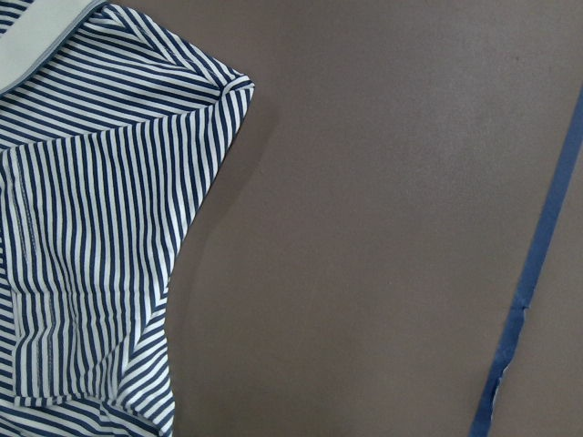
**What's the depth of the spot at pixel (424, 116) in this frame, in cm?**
Approximately 26.9 cm

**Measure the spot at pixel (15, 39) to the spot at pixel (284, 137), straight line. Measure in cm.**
Approximately 20.0 cm

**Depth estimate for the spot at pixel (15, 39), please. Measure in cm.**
Approximately 28.9 cm

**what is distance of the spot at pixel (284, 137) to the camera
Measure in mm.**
Approximately 275 mm

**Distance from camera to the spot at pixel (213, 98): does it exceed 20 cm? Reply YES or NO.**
YES

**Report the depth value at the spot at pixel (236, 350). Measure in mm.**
Approximately 260 mm

